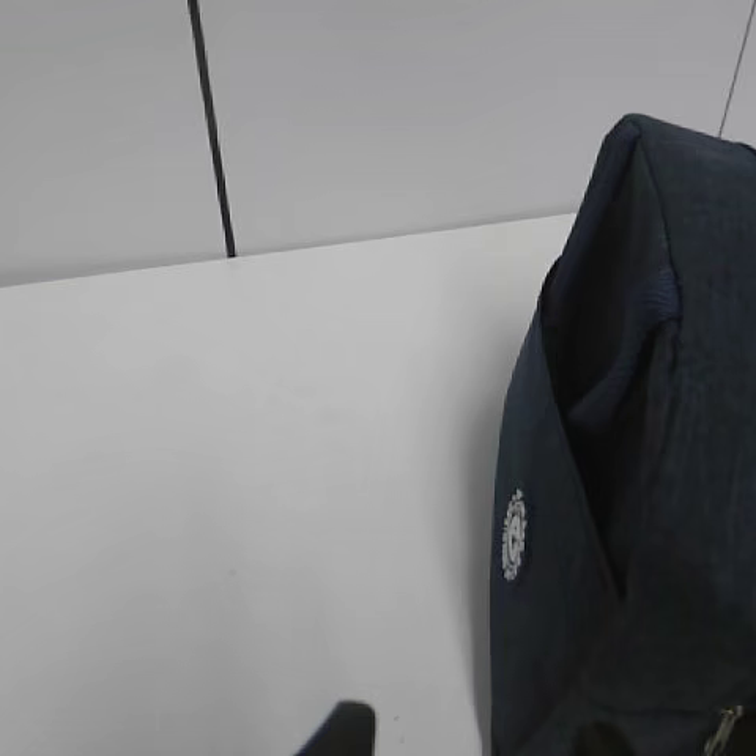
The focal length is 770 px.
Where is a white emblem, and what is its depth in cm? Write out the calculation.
Location: (514, 528)
Endpoints: (515, 493), (515, 578)
Size in pixels = 578 − 493 = 85 px
Real size ≈ 3.3 cm
Depth = focal length × real size ÷ size in pixels = 770 × 3.3 ÷ 85 = 29.9 cm
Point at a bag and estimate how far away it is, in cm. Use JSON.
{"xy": [674, 602], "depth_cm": 20.7}
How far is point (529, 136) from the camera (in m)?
0.556
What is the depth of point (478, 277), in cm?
54.9
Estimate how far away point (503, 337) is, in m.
0.499
